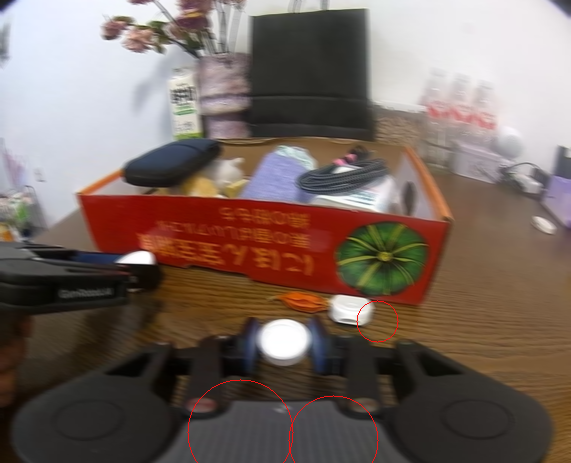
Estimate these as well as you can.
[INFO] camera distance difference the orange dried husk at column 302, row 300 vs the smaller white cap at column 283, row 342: 6.1 centimetres
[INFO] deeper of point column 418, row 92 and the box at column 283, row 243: point column 418, row 92
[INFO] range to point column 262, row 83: 55.0 centimetres
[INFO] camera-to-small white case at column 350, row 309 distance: 16.8 centimetres
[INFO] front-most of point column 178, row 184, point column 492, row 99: point column 178, row 184
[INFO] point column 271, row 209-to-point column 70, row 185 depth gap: 88.1 centimetres
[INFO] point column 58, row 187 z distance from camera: 109.8 centimetres
